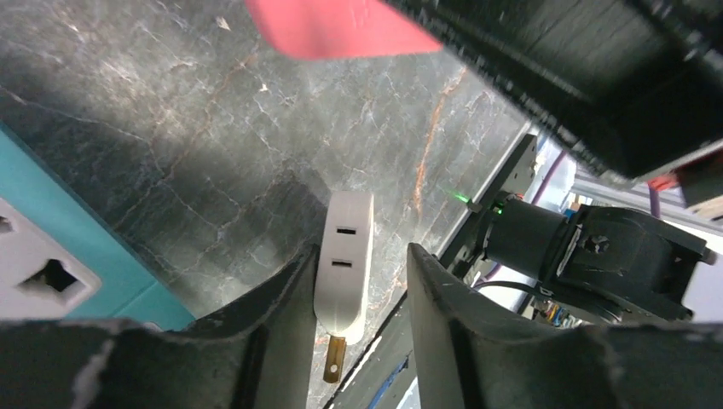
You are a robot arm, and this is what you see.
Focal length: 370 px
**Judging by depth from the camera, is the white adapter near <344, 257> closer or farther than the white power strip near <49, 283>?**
Farther.

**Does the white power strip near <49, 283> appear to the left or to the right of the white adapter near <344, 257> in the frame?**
Left.

